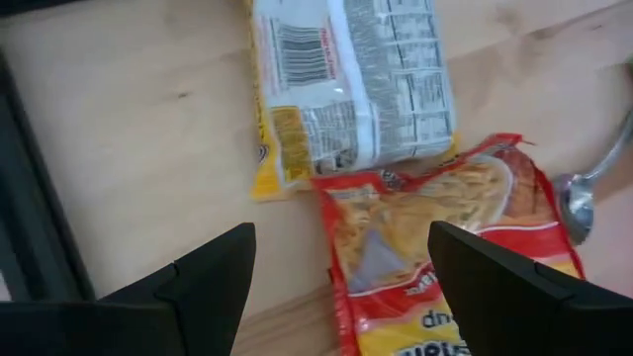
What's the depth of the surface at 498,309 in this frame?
7 cm
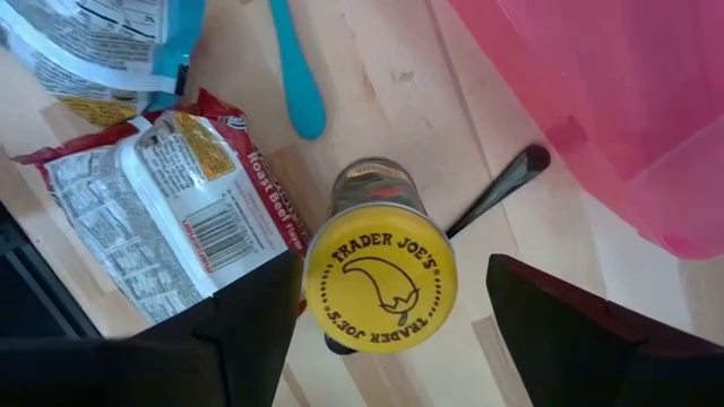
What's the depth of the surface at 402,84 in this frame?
20 cm
